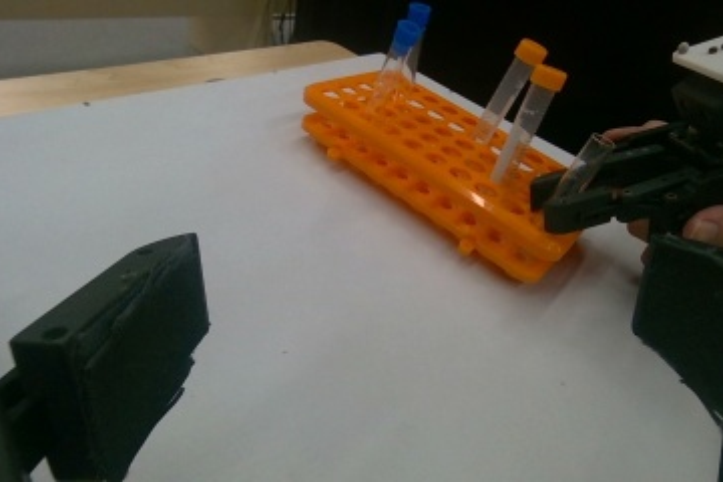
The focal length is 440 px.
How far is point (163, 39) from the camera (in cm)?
207.2
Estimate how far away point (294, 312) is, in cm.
25.2
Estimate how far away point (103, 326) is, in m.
0.061
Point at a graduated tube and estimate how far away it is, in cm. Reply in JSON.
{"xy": [531, 53], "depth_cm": 31.2}
